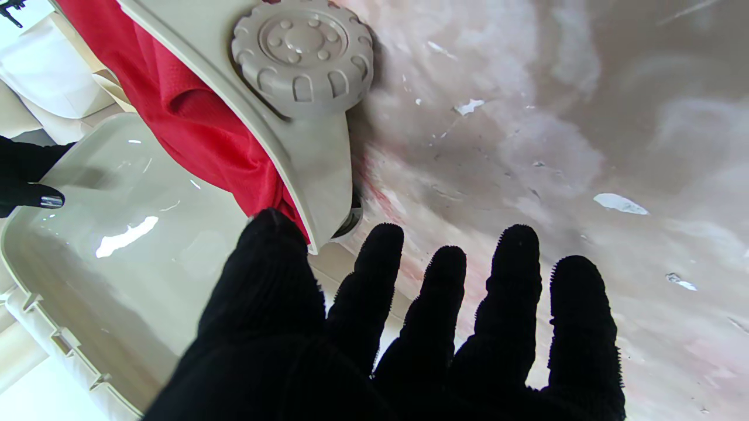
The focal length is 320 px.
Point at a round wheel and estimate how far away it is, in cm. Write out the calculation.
Pixel: (302, 54)
Endpoints: (234, 59), (373, 59)
Span in the image = 373 - 234 = 139 px
Actual span ≈ 5.5 cm
Distance = focal length * actual span / span in the image = 320 * 5.5 / 139 = 12.7 cm
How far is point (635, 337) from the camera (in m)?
0.17
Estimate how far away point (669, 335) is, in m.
0.15
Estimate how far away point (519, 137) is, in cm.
13.1
